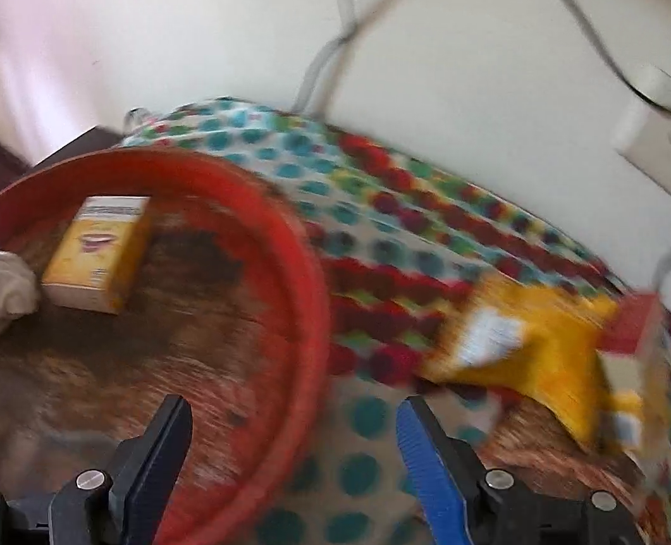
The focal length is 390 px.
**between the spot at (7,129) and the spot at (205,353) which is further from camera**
the spot at (7,129)

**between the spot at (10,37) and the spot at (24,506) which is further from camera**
the spot at (10,37)

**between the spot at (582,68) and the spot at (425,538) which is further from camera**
the spot at (582,68)

